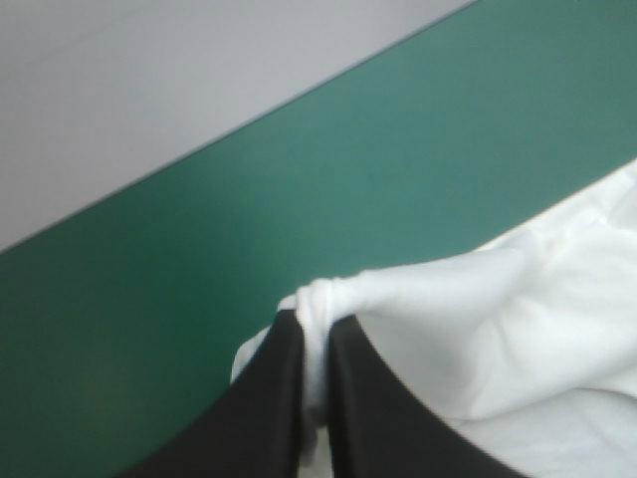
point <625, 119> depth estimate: 352 millimetres
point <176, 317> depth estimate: 339 millimetres
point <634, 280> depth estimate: 276 millimetres
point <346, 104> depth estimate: 412 millimetres
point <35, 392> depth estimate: 331 millimetres
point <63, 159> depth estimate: 433 millimetres
